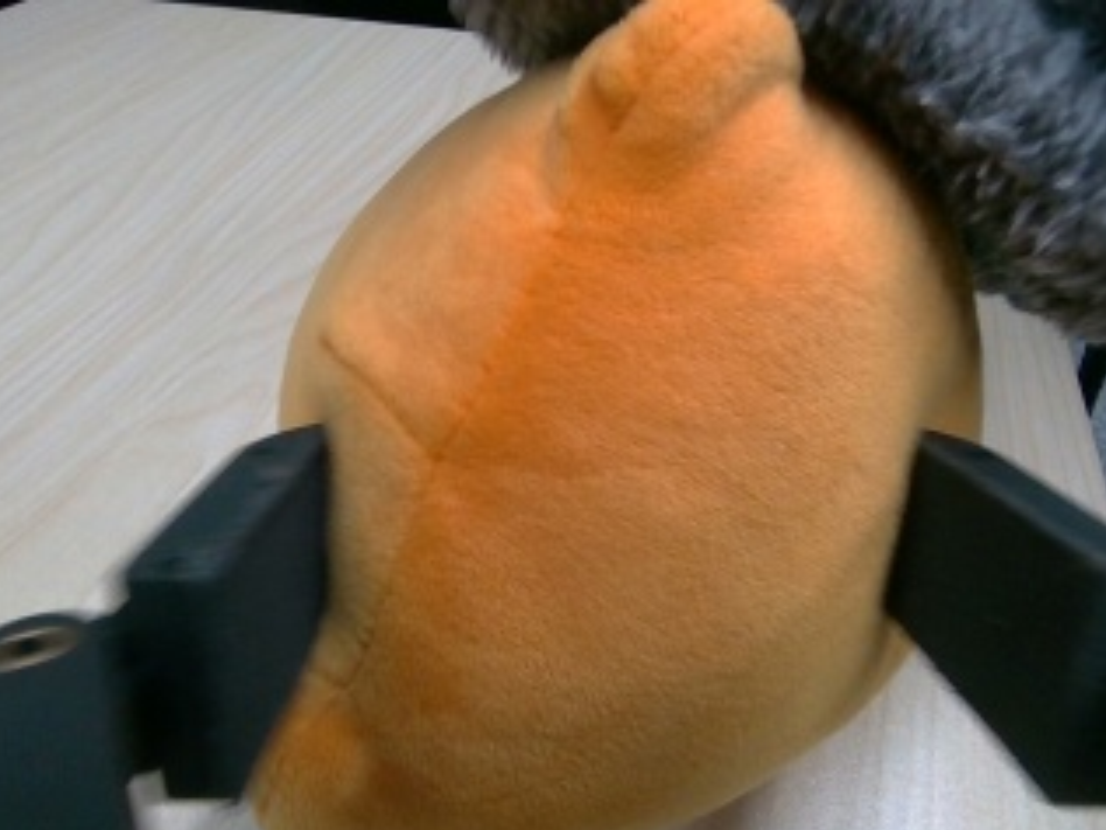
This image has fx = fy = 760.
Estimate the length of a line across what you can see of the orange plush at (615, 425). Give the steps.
Actual size ≈ 7.2 cm
Edges: (283, 402), (912, 446)
Size in pixels = √((912 − 283)² + (446 − 402)²) = 631 px
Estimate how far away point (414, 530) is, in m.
0.078
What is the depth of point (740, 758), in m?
0.081
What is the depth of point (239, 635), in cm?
6.4
